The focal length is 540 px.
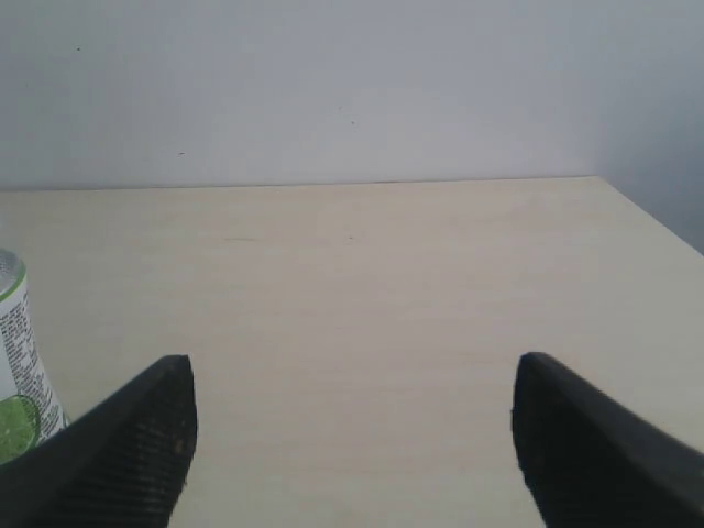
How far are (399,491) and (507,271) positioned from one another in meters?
0.259

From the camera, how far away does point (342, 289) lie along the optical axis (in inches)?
19.01

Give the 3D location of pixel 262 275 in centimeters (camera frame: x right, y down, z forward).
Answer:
(-8.2, 3.0, 50.0)

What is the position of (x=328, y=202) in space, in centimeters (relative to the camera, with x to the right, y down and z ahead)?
(-2.6, -4.7, 62.8)

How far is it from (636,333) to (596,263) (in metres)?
0.103

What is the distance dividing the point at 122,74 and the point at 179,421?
22.15 inches

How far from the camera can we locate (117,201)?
2.022 ft

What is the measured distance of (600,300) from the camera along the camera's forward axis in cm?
47.9

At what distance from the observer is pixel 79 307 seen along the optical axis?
454mm

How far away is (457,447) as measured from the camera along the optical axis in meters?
0.343

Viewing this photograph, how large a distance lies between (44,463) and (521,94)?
64.5 cm

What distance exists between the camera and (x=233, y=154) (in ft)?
2.109

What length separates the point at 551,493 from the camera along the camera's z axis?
0.095m

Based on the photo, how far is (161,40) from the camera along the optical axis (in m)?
0.567

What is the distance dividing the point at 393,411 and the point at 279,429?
7.6cm

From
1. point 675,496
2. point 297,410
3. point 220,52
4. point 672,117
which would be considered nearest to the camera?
point 675,496

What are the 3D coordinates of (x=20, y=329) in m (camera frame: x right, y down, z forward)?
(-0.153, 0.040, 0.253)

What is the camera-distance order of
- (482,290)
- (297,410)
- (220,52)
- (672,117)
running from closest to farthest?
(297,410) < (482,290) < (220,52) < (672,117)

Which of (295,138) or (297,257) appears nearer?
(297,257)

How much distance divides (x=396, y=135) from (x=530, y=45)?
17.6 cm

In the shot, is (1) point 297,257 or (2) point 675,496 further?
(1) point 297,257

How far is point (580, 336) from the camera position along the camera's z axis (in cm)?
43.8

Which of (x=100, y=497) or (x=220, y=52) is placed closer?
(x=100, y=497)
